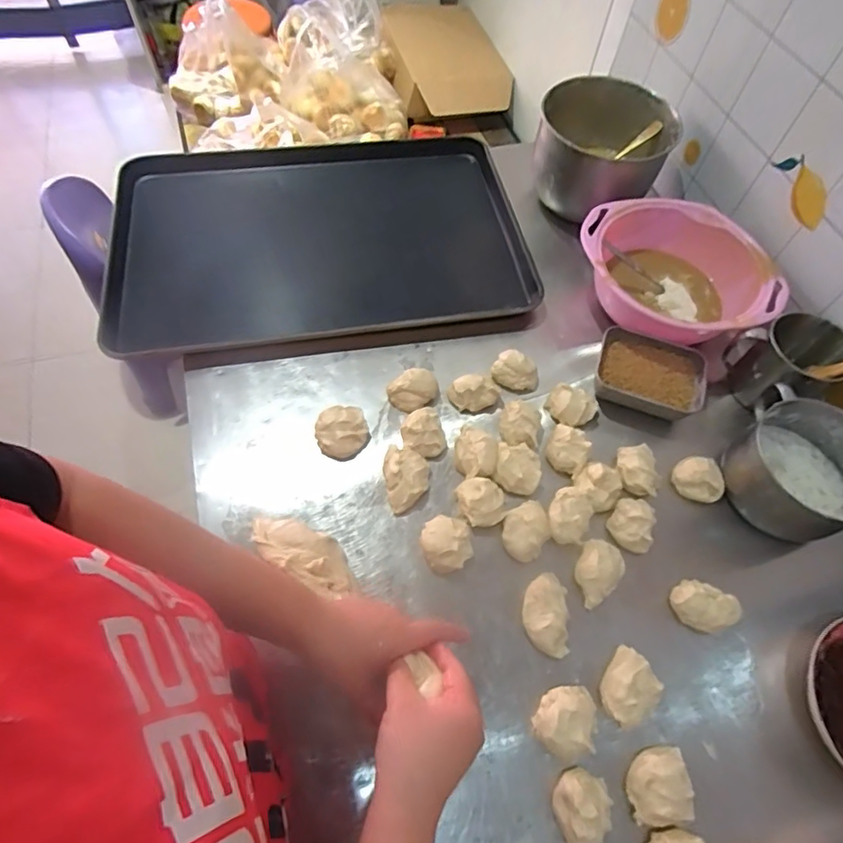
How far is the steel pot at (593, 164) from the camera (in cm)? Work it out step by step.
Edges: (535, 138), (681, 137)
True span ~ 23.0 cm
Apparent span = sqrt((681 - 535)**2 + (138 - 137)**2) = 146 px
Focal length ~ 530 px
Distance = focal length * true span / apparent span = 530 * 23.0 / 146 = 83.5 cm
